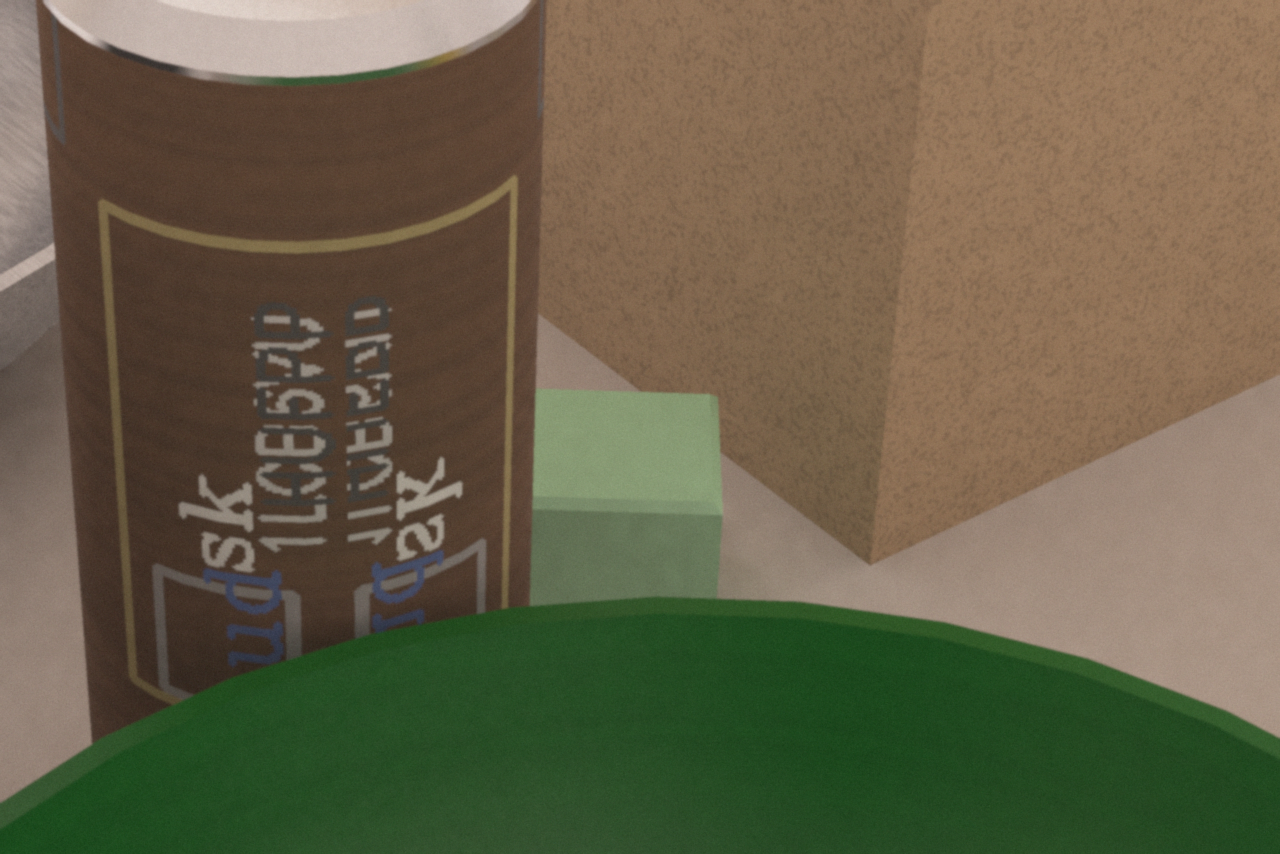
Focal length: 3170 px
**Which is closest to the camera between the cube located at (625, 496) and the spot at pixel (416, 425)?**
the spot at pixel (416, 425)

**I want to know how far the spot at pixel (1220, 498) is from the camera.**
about 18.8 inches

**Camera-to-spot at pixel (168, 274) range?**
about 12.7 inches

